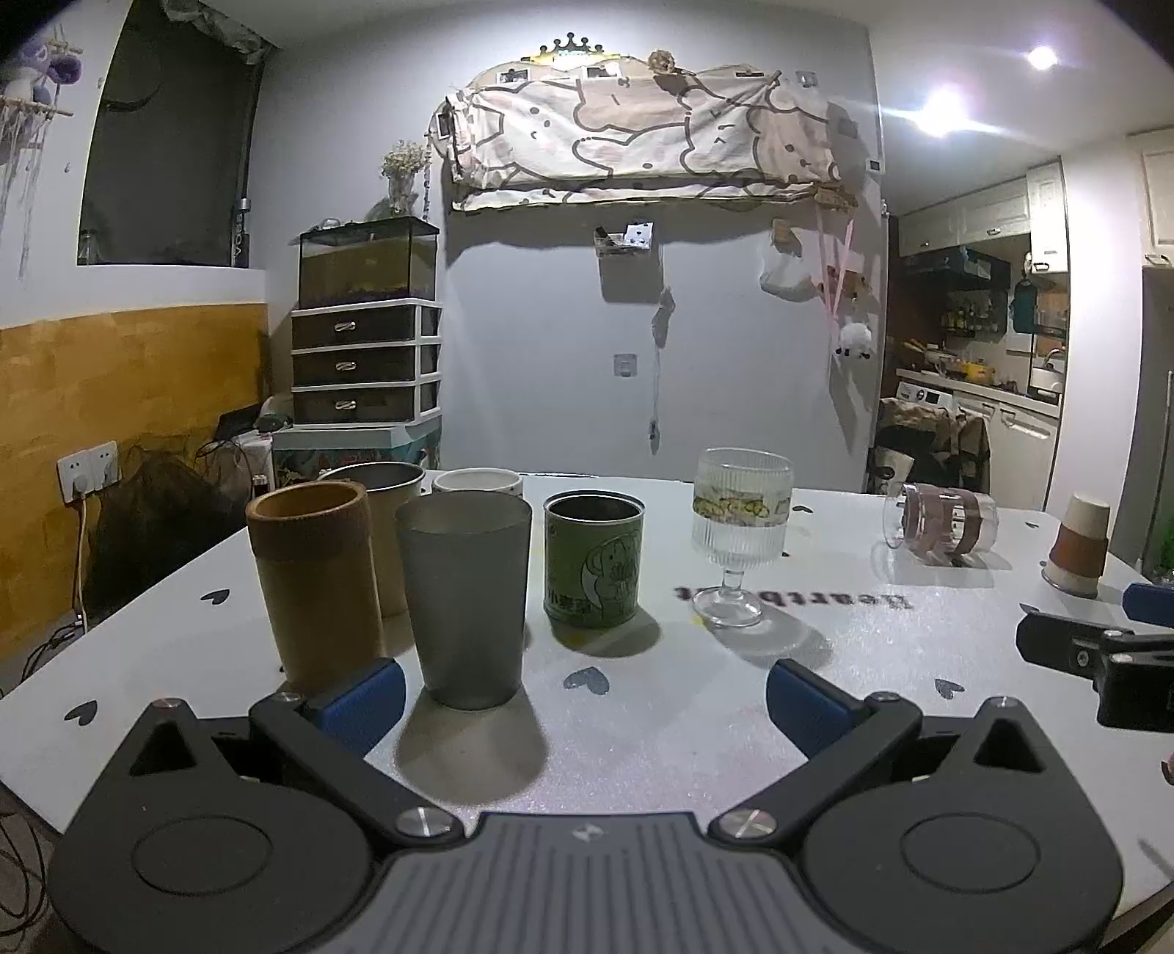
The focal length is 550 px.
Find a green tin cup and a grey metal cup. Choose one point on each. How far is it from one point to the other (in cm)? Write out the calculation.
Green tin cup: pixel (593, 528), depth ~ 36.5 cm
Grey metal cup: pixel (462, 541), depth ~ 25.5 cm
Difference across the image ~ 6.4 cm
Depth difference = 36.5 - 25.5 = 11.0 cm
Distance = sqrt(difference across the image**2 + depth difference**2) = sqrt(6.4**2 + 11.0**2) = 12.7 cm
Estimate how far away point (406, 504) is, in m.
0.289
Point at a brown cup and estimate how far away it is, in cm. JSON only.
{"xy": [307, 531], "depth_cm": 24.9}
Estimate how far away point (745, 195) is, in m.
1.058
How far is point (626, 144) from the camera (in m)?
1.040
